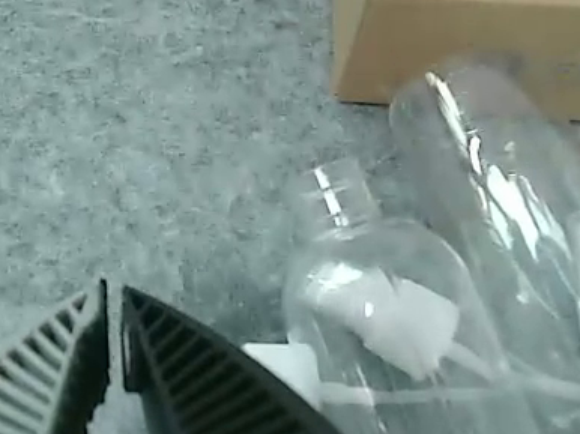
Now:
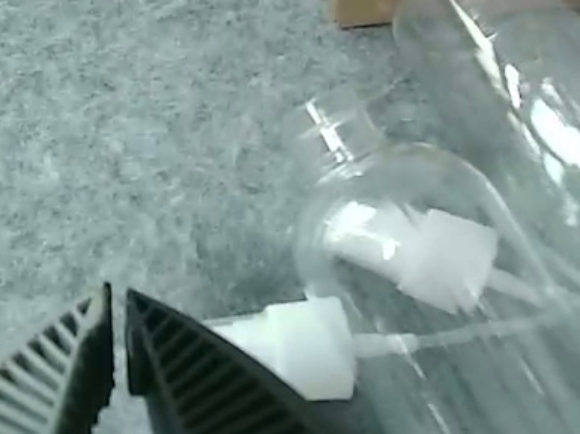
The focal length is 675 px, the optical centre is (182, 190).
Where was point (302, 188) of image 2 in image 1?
[286, 242]
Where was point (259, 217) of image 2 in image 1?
[244, 261]
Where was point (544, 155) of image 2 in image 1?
[507, 244]
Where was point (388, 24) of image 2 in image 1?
[384, 105]
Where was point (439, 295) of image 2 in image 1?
[404, 357]
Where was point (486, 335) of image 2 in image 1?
[443, 399]
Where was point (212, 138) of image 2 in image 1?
[210, 182]
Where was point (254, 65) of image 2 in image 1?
[257, 121]
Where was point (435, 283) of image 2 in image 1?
[398, 346]
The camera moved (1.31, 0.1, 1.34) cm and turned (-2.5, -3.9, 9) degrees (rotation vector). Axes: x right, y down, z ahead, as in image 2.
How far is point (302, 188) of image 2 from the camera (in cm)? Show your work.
Match in image 1: (286, 242)
Lens distortion: small
With the camera's turn undone = (286, 242) rotated by (2.5, 3.9, -9) degrees = (338, 192)
Disparity in x = 338 - 302 = 36 px
Pixels from centre = 338 - 182 = 156 px
Depth = (focal length · move right - pixels from centre · move ahead) / disparity = (675 · 1.31 - 156 · 1.34) / 36 = (884.25 - 209.04) / 36 = 675.21 / 36 = 18.8 cm
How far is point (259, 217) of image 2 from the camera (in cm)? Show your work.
Match in image 1: (244, 261)
Lens distortion: small
With the camera's turn undone = (244, 261) rotated by (2.5, 3.9, -9) degrees = (298, 218)
Disparity in x = 298 - 259 = 39 px
Pixels from centre = 298 - 182 = 116 px
Depth = (focal length · move right - pixels from centre · move ahead) / disparity = (675 · 1.31 - 116 · 1.34) / 39 = (884.25 - 155.44) / 39 = 728.81 / 39 = 18.7 cm
